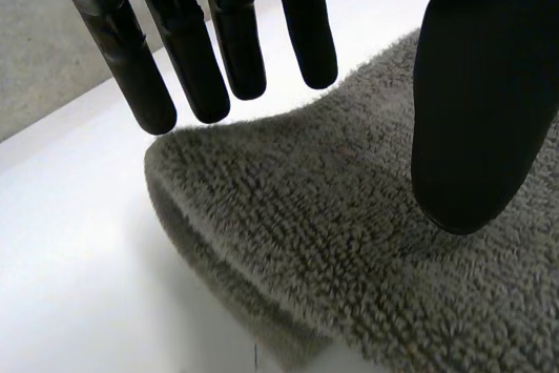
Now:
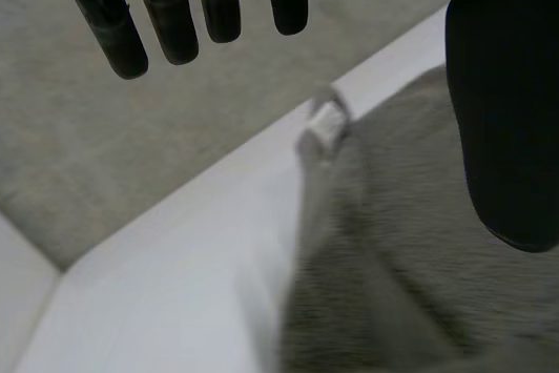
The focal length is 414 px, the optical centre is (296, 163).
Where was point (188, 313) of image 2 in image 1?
out of view
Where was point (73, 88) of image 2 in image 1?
out of view
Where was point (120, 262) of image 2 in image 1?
out of view
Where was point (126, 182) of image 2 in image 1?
out of view
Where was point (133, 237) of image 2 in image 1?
out of view
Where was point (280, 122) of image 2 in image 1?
[28, 130]
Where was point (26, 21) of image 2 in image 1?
out of view
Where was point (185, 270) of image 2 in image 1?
out of view
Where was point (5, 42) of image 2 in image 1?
out of view
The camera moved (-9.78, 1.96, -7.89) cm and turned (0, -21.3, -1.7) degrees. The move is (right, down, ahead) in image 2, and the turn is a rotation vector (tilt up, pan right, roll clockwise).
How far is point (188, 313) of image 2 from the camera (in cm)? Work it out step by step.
Match in image 1: out of view, so can't triangulate
Depth ≈ 33.4 cm
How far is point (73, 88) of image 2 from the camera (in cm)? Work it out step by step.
Match in image 1: out of view, so can't triangulate
Depth ≈ 59.7 cm
